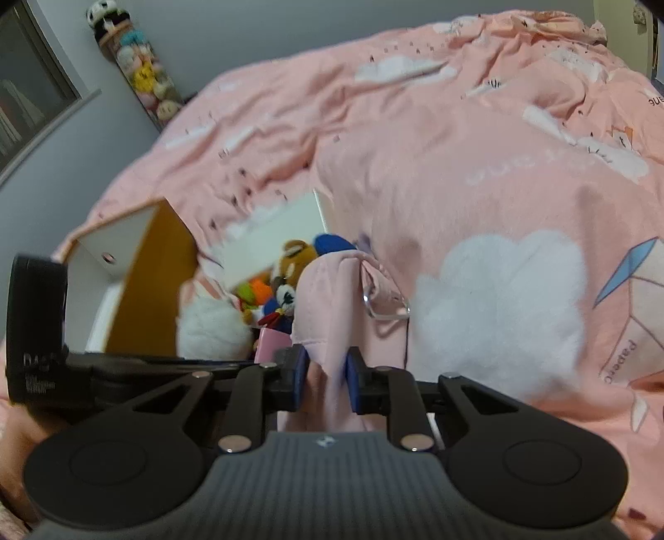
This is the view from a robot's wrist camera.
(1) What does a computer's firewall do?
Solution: A firewall monitors network traffic and blocks connections that are not allowed.
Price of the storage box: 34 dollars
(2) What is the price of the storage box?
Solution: 34 dollars
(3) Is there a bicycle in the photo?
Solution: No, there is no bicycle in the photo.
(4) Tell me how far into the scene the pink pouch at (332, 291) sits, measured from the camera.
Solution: 14.6 centimetres
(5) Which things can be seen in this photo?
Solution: The photo shows a black gripper, a pink fabric item with a metal ring, small colorful toys, an open box, pink patterned bedding and a tall holder of plush toys.
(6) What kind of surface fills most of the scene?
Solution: Most of the scene is a bed covered with pink patterned bedding.
